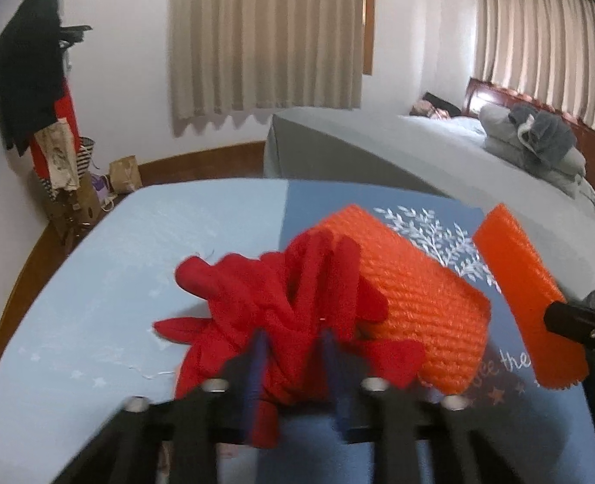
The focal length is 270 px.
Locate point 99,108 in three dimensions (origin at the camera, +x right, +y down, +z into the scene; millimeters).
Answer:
(-1363, -973, 1289)

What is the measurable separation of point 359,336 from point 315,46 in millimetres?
2191

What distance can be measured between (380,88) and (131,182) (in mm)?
2307

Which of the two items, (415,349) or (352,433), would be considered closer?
(352,433)

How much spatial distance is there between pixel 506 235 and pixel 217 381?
0.572ft

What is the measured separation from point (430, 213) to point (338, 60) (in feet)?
6.74

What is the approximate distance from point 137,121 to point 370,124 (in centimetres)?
154.5

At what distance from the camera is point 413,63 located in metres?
2.14

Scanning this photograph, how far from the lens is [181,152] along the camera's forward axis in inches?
70.43

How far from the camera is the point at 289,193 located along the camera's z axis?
0.36 meters

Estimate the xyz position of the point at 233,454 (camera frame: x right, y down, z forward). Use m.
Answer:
(-0.035, 0.115, 0.107)

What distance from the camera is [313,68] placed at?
1756mm

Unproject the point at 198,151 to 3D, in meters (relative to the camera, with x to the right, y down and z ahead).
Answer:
(-0.746, -0.702, 1.841)

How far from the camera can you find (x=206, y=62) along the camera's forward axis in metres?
1.43

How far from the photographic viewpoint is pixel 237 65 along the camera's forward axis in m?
1.54

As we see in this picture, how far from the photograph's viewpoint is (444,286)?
0.500ft

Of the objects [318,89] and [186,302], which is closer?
[186,302]

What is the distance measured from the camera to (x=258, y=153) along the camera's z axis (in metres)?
2.03

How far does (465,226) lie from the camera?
0.32 m

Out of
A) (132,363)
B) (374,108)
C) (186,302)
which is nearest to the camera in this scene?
(132,363)

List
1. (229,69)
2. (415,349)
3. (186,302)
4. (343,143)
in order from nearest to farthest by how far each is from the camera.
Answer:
(415,349) → (186,302) → (343,143) → (229,69)

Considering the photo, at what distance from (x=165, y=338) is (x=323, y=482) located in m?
0.14

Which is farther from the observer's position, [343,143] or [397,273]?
[343,143]
